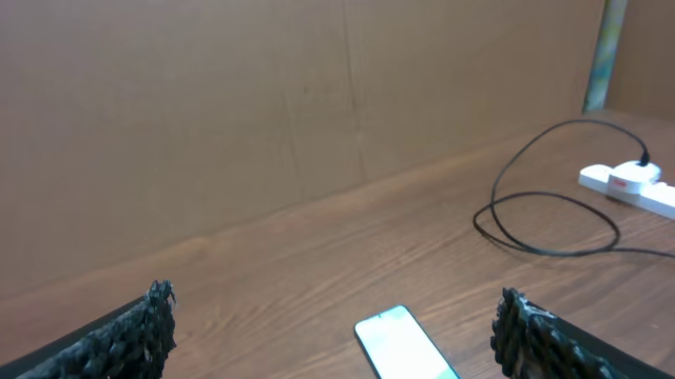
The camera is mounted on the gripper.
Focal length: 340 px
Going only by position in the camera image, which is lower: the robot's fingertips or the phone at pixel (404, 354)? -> The phone at pixel (404, 354) is lower in the camera image.
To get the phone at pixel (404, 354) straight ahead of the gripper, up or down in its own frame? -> Move the gripper down.
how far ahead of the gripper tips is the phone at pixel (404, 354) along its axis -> Roughly 200 millimeters ahead of the tips.
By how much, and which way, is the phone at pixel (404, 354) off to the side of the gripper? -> I'd say 77 millimeters to the right.
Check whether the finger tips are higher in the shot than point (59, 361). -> Yes.
